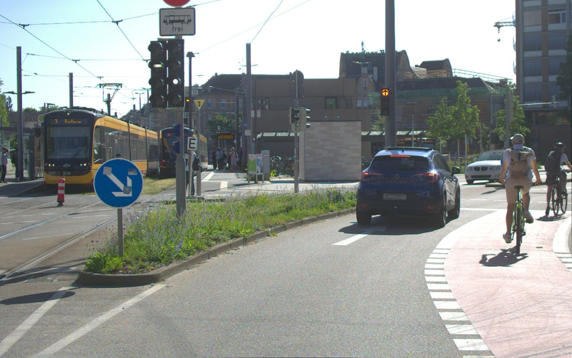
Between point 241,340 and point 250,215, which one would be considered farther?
point 250,215

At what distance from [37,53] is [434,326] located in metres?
37.7

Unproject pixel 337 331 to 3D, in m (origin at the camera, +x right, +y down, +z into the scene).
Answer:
(0.47, 1.35, 8.90)

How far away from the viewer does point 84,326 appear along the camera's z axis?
907 cm

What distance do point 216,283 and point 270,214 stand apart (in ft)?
25.5

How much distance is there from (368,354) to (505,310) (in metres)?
2.63

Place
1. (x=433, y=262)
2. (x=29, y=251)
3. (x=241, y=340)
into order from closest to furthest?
1. (x=241, y=340)
2. (x=433, y=262)
3. (x=29, y=251)

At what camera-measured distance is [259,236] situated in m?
16.9

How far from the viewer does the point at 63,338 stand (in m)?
8.55

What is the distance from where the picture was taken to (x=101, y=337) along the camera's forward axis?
338 inches

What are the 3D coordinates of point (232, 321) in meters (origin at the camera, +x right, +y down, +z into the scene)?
(-0.47, 1.34, 9.42)

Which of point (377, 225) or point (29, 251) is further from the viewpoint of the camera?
point (377, 225)

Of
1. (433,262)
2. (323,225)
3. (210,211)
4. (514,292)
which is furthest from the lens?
(323,225)

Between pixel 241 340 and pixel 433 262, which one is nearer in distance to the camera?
pixel 241 340

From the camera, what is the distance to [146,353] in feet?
26.0

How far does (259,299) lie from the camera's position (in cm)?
1071

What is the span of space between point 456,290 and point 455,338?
3035mm

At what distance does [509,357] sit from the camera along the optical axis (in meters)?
7.88

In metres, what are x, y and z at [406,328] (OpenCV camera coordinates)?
(1.09, 1.35, 9.07)

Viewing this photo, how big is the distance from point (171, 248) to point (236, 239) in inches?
130

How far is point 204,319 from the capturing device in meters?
9.53

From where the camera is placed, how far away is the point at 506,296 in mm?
11037

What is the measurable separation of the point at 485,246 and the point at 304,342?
891 cm
